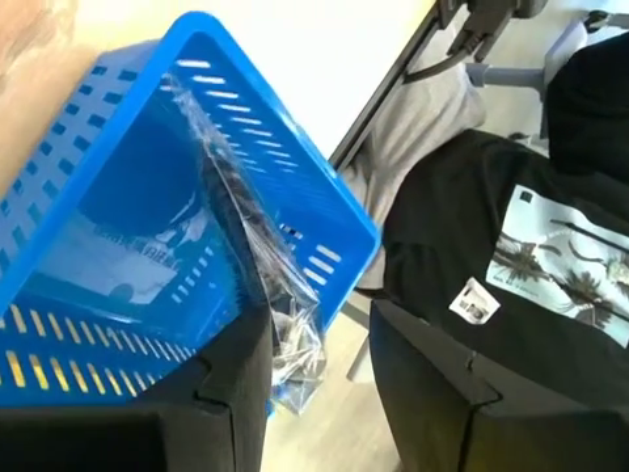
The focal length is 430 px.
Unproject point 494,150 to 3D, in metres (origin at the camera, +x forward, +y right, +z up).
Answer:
(0.769, 0.313, 0.150)

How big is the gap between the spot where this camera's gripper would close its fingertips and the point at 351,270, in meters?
0.104

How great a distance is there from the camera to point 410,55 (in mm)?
276

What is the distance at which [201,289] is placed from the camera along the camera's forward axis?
0.710ft

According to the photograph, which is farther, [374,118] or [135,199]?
[374,118]

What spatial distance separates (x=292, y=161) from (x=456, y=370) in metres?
0.106

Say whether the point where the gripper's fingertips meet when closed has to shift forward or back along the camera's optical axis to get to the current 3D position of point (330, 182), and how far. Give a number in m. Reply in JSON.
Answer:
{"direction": "forward", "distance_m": 0.054}

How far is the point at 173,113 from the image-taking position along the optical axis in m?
0.163

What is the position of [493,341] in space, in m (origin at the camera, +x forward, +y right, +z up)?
(0.670, 0.272, -0.162)

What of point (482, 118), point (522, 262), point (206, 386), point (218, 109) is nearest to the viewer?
point (206, 386)

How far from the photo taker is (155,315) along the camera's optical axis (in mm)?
200

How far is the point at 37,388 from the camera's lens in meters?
0.115

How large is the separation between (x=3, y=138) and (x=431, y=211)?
68.0 cm

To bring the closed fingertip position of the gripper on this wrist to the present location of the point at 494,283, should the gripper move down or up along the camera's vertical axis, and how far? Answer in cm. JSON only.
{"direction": "down", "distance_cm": 5.4}

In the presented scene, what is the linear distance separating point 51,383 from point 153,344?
75mm

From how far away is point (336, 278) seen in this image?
21.4cm

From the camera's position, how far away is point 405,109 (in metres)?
0.726

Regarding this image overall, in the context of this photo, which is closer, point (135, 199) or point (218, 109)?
point (218, 109)

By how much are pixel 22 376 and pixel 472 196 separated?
0.713m

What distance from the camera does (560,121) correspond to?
79.1 cm

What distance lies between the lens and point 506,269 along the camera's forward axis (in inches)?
26.75

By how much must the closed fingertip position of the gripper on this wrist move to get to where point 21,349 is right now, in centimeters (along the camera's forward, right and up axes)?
(1.3, -9.1, -1.5)

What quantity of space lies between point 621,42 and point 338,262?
721 mm

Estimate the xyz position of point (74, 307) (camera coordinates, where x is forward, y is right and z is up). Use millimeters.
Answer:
(164, -98, -29)

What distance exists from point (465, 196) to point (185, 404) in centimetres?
73.1

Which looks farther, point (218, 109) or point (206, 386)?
point (218, 109)

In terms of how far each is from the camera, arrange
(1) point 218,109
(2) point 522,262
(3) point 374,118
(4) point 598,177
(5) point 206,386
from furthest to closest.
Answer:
(4) point 598,177, (2) point 522,262, (3) point 374,118, (1) point 218,109, (5) point 206,386
